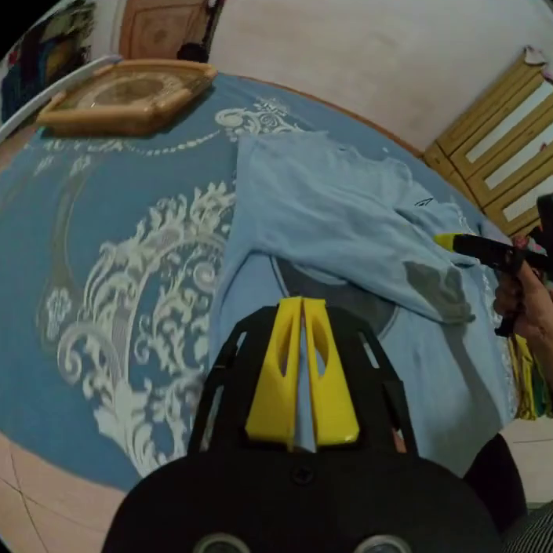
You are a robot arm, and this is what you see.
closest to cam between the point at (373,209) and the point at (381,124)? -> The point at (373,209).
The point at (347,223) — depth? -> Around 0.354 m.
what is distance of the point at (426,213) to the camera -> Around 0.489 m.
